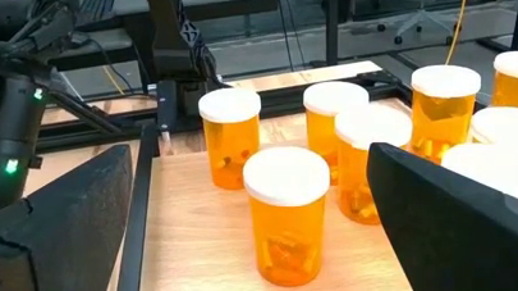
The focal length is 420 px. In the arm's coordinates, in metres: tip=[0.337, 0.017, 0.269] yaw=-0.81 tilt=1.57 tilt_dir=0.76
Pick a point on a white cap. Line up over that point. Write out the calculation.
White cap: at (287, 172)
Spot straight below the gripper: below the picture
Error right in the picture ≈ 0.020 m
Error up in the picture ≈ 0.096 m
Picture right, in the arm's axes = (cos(yaw), sin(yaw)) = (cos(-0.81), sin(-0.81)) = (0.689, -0.724)
Picture up, in the arm's axes = (-sin(yaw), cos(yaw)) = (0.724, 0.689)
Move = error right · picture right + error up · picture up = 0.020 · (0.689, -0.724) + 0.096 · (0.724, 0.689) = (0.083, 0.052) m
Target = tip + move = (0.337, 0.017) + (0.083, 0.052) = (0.420, 0.069) m
Length of the move = √(0.083² + 0.052²) = 0.098 m
Lined up before moving (within 0.02 m)? 0.098 ≥ 0.02, so no
